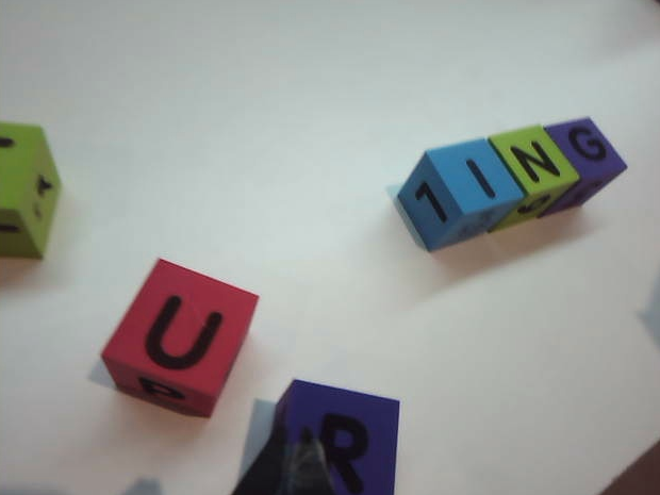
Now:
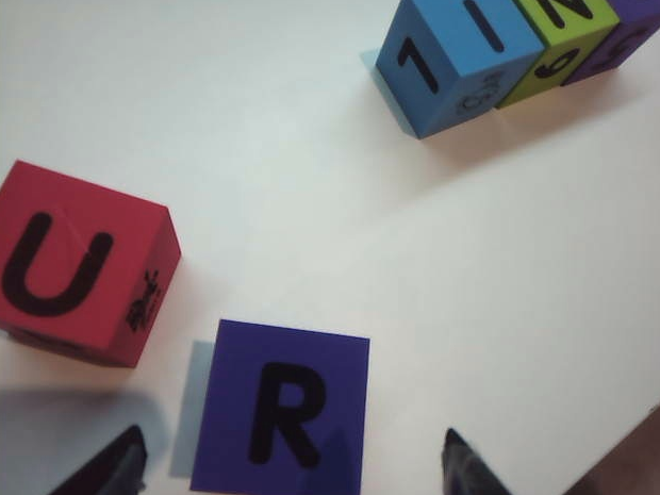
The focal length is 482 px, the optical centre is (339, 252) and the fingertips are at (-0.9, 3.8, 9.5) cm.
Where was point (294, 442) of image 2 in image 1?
[345, 474]
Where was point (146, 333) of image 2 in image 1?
[221, 391]
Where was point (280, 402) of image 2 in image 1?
[335, 444]
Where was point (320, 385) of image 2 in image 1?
[364, 433]
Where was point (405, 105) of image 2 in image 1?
[418, 227]
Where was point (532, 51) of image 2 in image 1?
[515, 198]
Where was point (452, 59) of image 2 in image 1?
[458, 201]
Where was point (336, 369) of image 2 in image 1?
[376, 422]
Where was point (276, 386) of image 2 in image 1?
[332, 431]
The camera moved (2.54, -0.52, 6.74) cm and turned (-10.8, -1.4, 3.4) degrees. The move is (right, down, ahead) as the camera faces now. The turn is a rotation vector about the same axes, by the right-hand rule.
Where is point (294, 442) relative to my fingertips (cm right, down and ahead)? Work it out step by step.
Same point in image 1: (345, 474)
Lens distortion: small
Corrected for the turn = (345, 474) rotated by (10.8, 1.4, -3.4) degrees = (366, 371)
Shift in x = 366 - 294 = 72 px
Pixels from centre = 366 - 339 = 27 px
Depth = (focal length · move right - pixels from centre · move ahead) / shift = (482 · 2.54 - 27 · 6.74) / 72 = (1224.28 - 181.98) / 72 = 1042.3 / 72 = 14.5 cm
Right of the camera = (x - centre x) · depth / focal length = (294 - 339) · 14.5 / 482 = -1.4 cm
Down from the camera = (y - centre y) · depth / focal length = (442 - 252) · 14.5 / 482 = 5.7 cm
Offset = (right, down, depth) - fingertips = (-1.4, 5.7, 14.5) - (-0.9, 3.8, 9.5) = (-0.5, 1.9, 5.0) cm
Between the fingers? no
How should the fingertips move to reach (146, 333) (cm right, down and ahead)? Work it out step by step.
Same point in image 1: (221, 391)
Lens distortion: small
Corrected for the turn = (221, 391) rotated by (10.8, 1.4, -3.4) degrees = (243, 302)
Shift in x = 243 - 146 = 97 px
Pixels from centre = 243 - 339 = -96 px
Depth = (focal length · move right - pixels from centre · move ahead) / shift = (482 · 2.54 - (-96) · 6.74) / 97 = (1224.28 - (-647.04)) / 97 = 1871.32 / 97 = 19.3 cm
Right of the camera = (x - centre x) · depth / focal length = (146 - 339) · 19.3 / 482 = -7.7 cm
Down from the camera = (y - centre y) · depth / focal length = (333 - 252) · 19.3 / 482 = 3.2 cm
Offset = (right, down, depth) - fingertips = (-7.7, 3.2, 19.3) - (-0.9, 3.8, 9.5) = (-6.8, -0.6, 9.8) cm
Between the fingers? no
